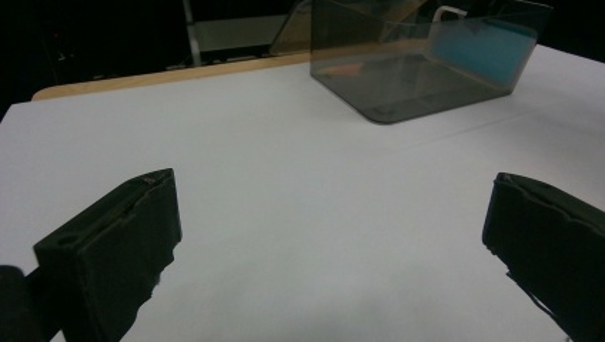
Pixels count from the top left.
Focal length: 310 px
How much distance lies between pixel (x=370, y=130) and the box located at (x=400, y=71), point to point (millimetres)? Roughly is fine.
62
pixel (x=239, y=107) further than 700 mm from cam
no
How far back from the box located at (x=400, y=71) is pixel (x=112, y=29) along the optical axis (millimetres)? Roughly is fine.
1120
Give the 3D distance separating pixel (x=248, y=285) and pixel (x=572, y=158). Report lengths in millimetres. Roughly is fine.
310
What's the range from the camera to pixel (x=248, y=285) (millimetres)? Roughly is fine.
178
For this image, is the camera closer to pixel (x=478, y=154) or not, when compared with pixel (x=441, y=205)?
no
